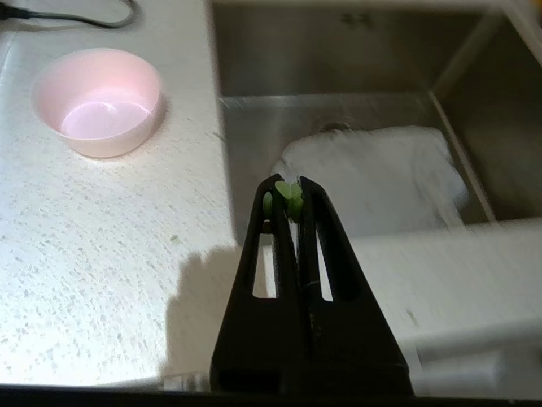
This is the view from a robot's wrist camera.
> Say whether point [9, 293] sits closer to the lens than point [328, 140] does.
yes
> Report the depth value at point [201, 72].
about 0.441 m
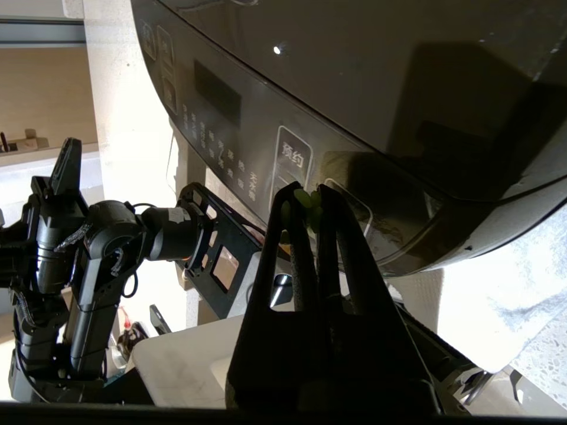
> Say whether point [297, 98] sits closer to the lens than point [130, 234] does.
yes
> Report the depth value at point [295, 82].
about 0.120 m
